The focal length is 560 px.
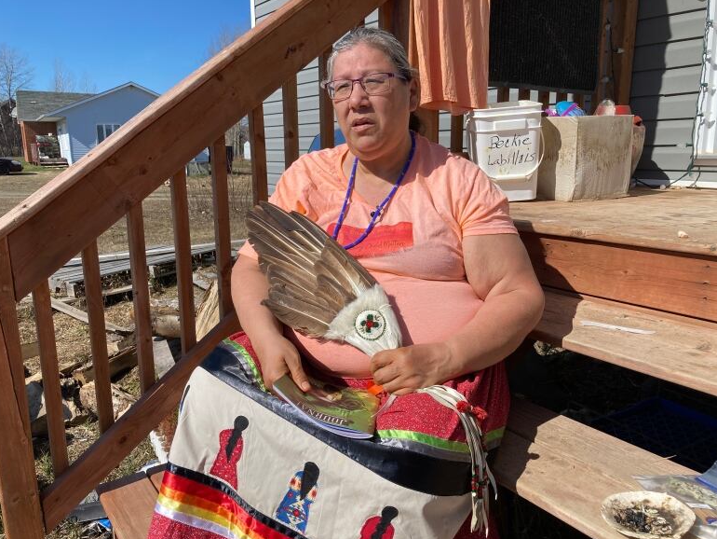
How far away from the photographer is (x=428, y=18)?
2474 millimetres

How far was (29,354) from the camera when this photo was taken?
13.0ft

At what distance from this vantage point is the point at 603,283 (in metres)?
1.86

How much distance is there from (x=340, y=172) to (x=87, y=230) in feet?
2.60

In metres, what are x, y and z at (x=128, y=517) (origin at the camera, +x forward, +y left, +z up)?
(1.78, 0.73, -0.78)

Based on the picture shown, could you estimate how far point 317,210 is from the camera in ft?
5.90

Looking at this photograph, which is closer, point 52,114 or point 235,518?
point 235,518

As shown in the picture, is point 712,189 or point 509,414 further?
point 712,189

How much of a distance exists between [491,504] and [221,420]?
0.90 m

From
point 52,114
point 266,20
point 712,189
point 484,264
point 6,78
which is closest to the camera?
point 484,264

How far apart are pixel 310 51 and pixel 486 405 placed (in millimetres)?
1429

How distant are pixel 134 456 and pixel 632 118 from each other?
2.98 metres

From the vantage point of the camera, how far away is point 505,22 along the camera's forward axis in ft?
10.7

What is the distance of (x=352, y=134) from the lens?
171 centimetres

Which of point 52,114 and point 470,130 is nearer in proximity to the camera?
point 470,130

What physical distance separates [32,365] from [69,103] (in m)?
38.6

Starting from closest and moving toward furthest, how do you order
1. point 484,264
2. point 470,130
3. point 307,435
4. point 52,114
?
point 307,435 → point 484,264 → point 470,130 → point 52,114

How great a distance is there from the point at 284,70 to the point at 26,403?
54.2 inches

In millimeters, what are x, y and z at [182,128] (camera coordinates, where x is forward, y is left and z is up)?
(1829, 573, 458)

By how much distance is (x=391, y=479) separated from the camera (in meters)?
1.21

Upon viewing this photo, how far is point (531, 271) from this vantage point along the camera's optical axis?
159cm

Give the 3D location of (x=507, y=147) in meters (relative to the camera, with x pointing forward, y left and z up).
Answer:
(2.67, -0.71, 0.58)

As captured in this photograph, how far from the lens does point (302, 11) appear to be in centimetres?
203
